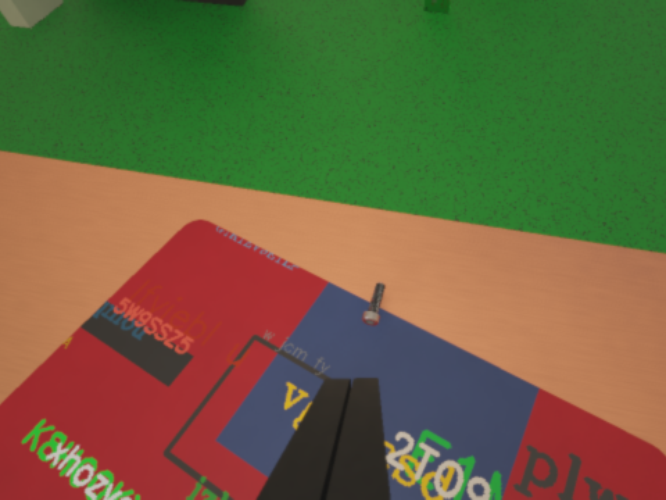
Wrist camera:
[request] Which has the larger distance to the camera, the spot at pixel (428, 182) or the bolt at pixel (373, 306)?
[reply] the spot at pixel (428, 182)
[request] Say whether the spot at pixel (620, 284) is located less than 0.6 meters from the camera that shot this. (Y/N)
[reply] Y
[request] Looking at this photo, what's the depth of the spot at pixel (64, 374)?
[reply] 0.23 meters
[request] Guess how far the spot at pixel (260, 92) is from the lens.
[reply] 1.59 meters
